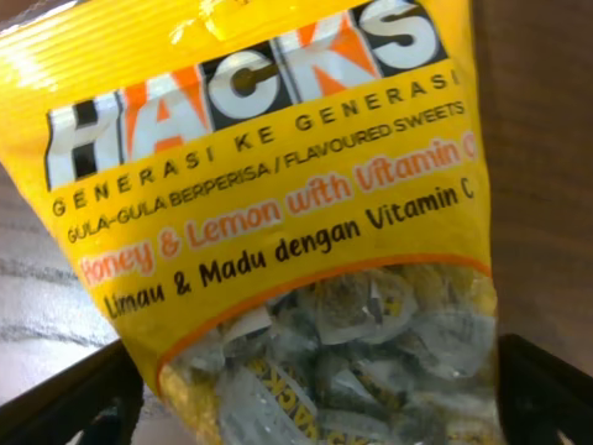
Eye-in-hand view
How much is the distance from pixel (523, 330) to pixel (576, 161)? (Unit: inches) roughly 2.0 inches
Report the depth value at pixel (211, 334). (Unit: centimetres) roughly 7.8 centimetres
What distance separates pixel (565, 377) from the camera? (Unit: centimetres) roughly 7.2 centimetres
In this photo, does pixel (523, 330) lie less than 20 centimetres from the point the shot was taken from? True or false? true
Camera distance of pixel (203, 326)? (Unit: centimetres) roughly 7.8 centimetres
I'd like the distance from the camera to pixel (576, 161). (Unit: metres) roughly 0.107 metres
